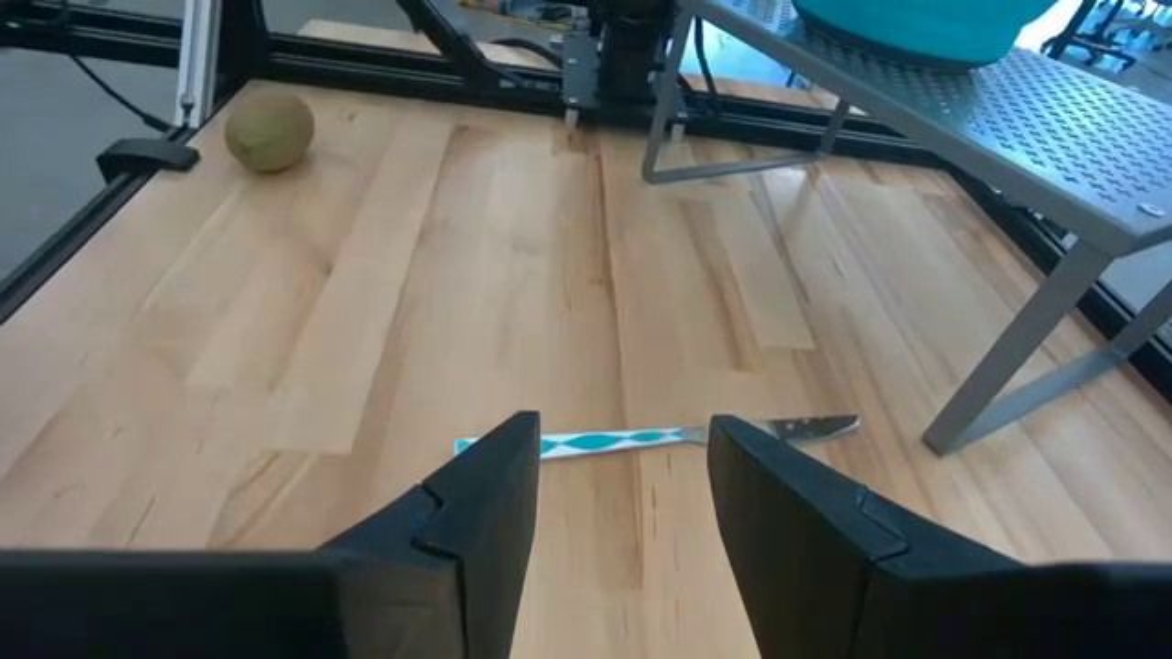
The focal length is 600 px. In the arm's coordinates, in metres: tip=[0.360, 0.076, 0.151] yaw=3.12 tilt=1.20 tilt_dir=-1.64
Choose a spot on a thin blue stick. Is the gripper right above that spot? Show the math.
Thin blue stick: pixel (605, 440)
Spot straight below the gripper: below the image
Error right in the image: about 0.021 m
Error up in the image: about 0.120 m
Image right, in the arm's axes = (cos(yaw), sin(yaw)) = (cos(3.12), sin(3.12)) = (-1.000, 0.022)
Image up, in the arm's axes = (-sin(yaw), cos(yaw)) = (-0.022, -1.000)
Move = error right * image right + error up * image up = 0.021 * (-1.000, 0.022) + 0.120 * (-0.022, -1.000) = (-0.024, -0.120) m
New position = tip + move = (0.360, 0.076) + (-0.024, -0.120) = (0.336, -0.044) m
Distance to move = sqrt((-0.024)^2 + (-0.120)^2) = 0.122 m
Lined up (within 0.02 m)? 0.122 >= 0.02, so no
